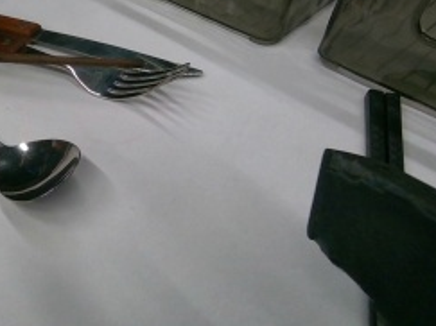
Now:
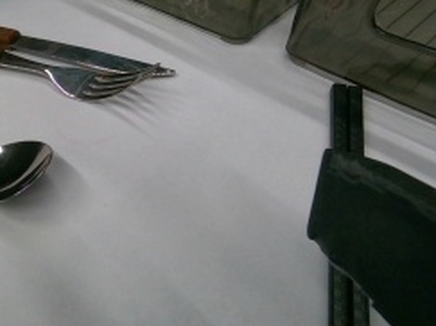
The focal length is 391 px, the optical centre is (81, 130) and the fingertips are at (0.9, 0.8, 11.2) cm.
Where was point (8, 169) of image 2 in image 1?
[33, 168]
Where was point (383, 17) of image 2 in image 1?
[427, 21]
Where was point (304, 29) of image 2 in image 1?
[338, 32]
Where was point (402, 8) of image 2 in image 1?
out of view
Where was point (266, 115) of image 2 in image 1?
[298, 120]
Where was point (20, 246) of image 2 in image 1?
[44, 247]
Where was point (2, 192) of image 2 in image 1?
[28, 192]
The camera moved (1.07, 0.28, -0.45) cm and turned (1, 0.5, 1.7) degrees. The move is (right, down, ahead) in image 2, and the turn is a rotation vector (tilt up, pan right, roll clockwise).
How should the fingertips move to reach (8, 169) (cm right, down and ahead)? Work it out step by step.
Same point in image 1: (33, 168)
Lens distortion: small
With the camera's turn undone = (33, 168) rotated by (-1, -0.5, -1.7) degrees = (31, 176)
Parallax in x = 31 − 8 = 23 px
Pixels from centre = 31 − 81 = -50 px
Depth = (focal length × move right − pixels from centre × move ahead) / parallax = (391 × 1.07 − (-50) × (-0.45)) / 23 = (418.37 − 22.5) / 23 = 395.87 / 23 = 17.2 cm
Right of the camera = (x − centre x) × depth / focal length = (8 − 81) × 17.2 / 391 = -3.2 cm
Down from the camera = (y − centre y) × depth / focal length = (169 − 130) × 17.2 / 391 = 1.7 cm
Offset = (right, down, depth) − fingertips = (-3.2, 1.7, 17.2) − (0.9, 0.8, 11.2) = (-4.1, 0.9, 6.0) cm
Between the fingers? no
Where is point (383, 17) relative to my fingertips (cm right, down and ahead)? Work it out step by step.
Same point in image 1: (427, 21)
Lens distortion: small
With the camera's turn undone = (427, 21) rotated by (-1, -0.5, -1.7) degrees = (416, 19)
Parallax in x = 416 − 383 = 33 px
Pixels from centre = 416 − 81 = 335 px
Depth = (focal length × move right − pixels from centre × move ahead) / parallax = (391 × 1.07 − 335 × (-0.45)) / 33 = (418.37 − (-150.75)) / 33 = 569.12 / 33 = 17.2 cm
Right of the camera ≈ 13.4 cm
Down from the camera ≈ -5.1 cm
Offset = (right, down, depth) − fingertips = (13.4, -5.1, 17.2) − (0.9, 0.8, 11.2) = (12.5, -5.9, 6.0) cm
Between the fingers? no
